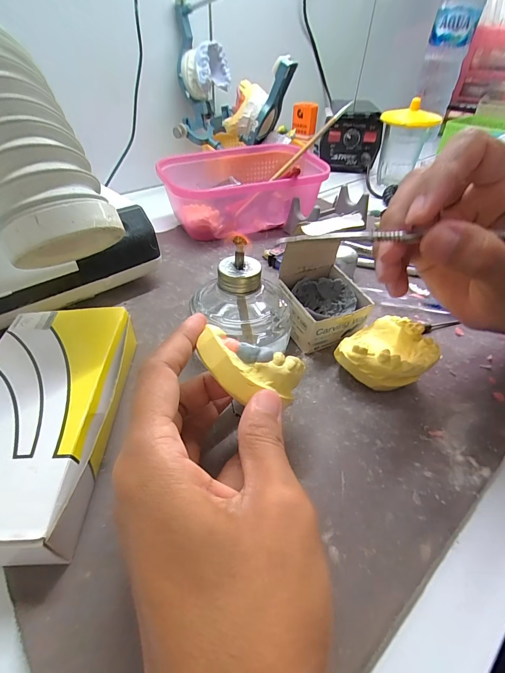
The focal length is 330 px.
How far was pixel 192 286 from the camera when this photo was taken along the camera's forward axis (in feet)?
1.04

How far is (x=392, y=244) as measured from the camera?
16.1cm

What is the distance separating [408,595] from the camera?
138mm

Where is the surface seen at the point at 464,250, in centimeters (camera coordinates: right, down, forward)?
(9.6, -3.8, 15.1)

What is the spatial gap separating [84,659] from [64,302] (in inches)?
8.94

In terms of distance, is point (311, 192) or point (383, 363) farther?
point (311, 192)

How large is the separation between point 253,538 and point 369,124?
2.102 ft

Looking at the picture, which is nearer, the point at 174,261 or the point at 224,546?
the point at 224,546

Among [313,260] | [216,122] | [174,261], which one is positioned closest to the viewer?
[313,260]

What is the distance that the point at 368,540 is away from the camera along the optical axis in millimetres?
155

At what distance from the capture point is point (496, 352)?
0.26 meters

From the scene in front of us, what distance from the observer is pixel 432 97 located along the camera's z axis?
2.490 ft

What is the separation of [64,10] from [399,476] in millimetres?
745

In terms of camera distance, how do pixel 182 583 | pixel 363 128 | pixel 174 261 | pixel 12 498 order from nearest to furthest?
1. pixel 182 583
2. pixel 12 498
3. pixel 174 261
4. pixel 363 128

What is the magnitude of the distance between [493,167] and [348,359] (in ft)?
0.39

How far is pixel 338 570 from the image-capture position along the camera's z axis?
14.5cm

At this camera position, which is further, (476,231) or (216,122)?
(216,122)

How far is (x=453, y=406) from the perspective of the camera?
0.718 feet

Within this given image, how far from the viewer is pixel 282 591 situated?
0.08 meters

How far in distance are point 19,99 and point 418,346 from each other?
0.868 feet

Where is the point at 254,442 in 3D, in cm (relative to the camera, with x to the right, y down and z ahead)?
(0.1, 4.3, 12.9)

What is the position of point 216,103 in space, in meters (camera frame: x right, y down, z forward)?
(-0.058, -0.364, 0.530)
